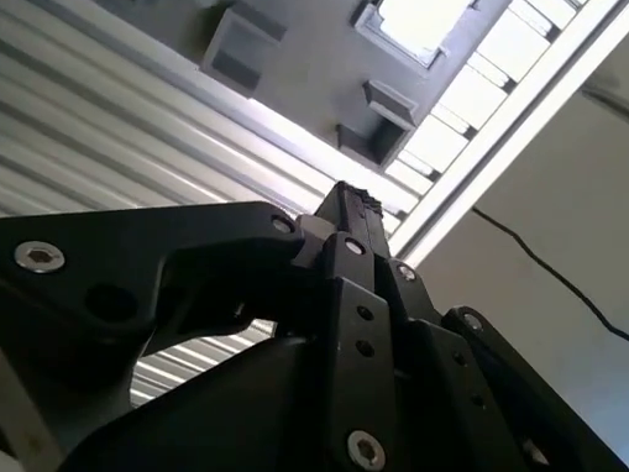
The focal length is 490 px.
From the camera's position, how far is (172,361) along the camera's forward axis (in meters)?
0.460

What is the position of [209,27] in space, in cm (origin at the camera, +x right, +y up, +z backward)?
(-6.4, 12.8, -29.9)

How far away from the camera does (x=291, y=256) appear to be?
11.0 cm

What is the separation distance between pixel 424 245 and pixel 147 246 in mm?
321

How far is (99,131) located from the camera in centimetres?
34.1

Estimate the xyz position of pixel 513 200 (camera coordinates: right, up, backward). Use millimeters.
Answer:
(525, 93, -1264)

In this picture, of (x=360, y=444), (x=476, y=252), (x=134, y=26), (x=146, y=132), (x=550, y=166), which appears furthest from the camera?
(x=476, y=252)

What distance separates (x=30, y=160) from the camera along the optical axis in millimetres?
353

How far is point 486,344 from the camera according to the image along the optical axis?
10.6 cm

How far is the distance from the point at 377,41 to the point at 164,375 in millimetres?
356

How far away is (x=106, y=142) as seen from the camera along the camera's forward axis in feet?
1.133

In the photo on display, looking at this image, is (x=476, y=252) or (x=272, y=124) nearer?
(x=272, y=124)

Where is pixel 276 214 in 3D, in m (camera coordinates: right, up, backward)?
(-0.009, 0.005, -0.112)

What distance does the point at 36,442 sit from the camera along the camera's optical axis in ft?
0.215

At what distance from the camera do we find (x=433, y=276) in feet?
4.635

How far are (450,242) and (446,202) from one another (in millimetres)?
1017

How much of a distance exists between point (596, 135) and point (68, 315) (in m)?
1.335

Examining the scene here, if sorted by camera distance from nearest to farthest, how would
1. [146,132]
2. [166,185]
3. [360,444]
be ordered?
1. [360,444]
2. [146,132]
3. [166,185]

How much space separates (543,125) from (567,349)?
1481 mm

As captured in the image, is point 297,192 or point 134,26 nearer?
point 134,26

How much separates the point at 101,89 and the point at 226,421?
313mm

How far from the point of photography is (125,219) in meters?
0.088

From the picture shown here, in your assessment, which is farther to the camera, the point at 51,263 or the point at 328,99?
the point at 328,99
